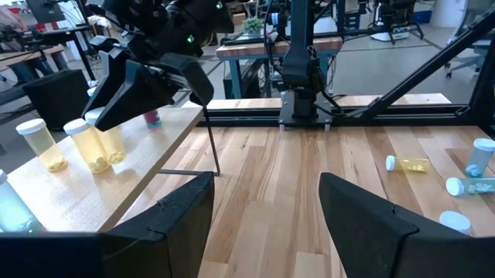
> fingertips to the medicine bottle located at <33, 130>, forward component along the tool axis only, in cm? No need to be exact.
17
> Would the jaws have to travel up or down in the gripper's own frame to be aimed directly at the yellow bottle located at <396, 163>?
down
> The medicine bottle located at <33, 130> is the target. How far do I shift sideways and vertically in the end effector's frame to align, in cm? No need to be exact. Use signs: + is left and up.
[26, -3]
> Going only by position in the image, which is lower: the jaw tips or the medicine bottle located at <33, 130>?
The jaw tips.
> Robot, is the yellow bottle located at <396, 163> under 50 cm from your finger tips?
Yes.
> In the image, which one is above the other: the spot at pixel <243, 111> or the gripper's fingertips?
The spot at pixel <243, 111>.
